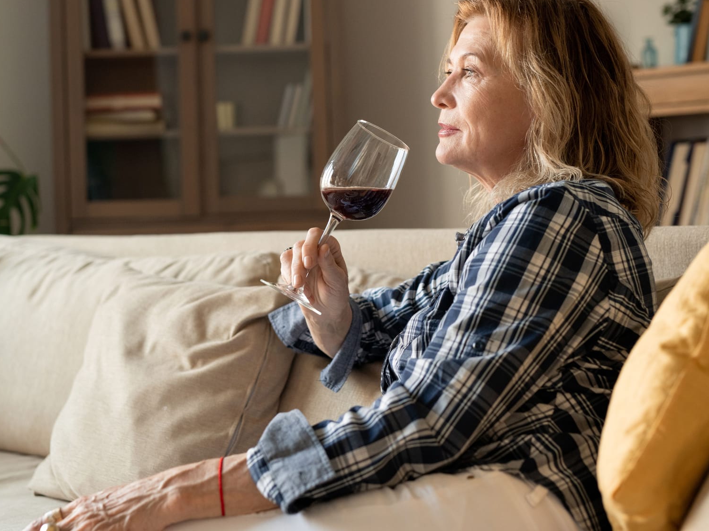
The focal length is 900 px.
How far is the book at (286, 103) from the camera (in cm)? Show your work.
Opposite edges: (291, 83), (280, 128)
Physical size ≈ 16.3 cm
Apparent size = √((291 − 280)² + (128 − 83)²) = 46 px
Depth = focal length × physical size / apparent size = 900 × 16.3 / 46 = 318.9 cm
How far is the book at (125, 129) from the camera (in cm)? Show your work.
Opposite edges: (85, 130), (164, 130)
Physical size ≈ 28.3 cm
Apparent size = 164 − 85 = 79 px
Depth = focal length × physical size / apparent size = 900 × 28.3 / 79 = 322.4 cm
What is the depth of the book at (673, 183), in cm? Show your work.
Opposite edges: (684, 141), (667, 225)
Physical size ≈ 25.6 cm
Apparent size = √((684 − 667)² + (225 − 141)²) = 86 px
Depth = focal length × physical size / apparent size = 900 × 25.6 / 86 = 267.9 cm
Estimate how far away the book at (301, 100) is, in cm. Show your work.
Opposite edges: (309, 72), (300, 128)
Physical size ≈ 20.1 cm
Apparent size = √((309 − 300)² + (128 − 72)²) = 57 px
Depth = focal length × physical size / apparent size = 900 × 20.1 / 57 = 317.4 cm
